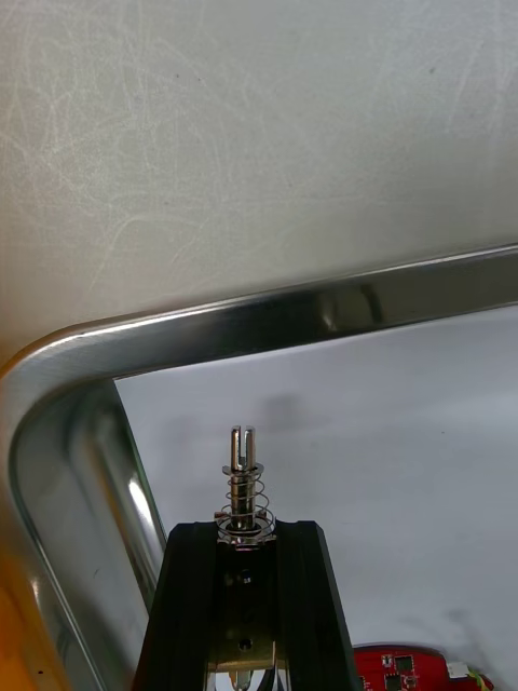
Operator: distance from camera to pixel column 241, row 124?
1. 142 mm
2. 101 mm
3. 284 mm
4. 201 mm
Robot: 2. 101 mm
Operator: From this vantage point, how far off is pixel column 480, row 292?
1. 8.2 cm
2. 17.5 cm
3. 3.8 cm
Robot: 1. 8.2 cm
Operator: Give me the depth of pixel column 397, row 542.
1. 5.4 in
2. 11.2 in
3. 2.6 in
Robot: 1. 5.4 in
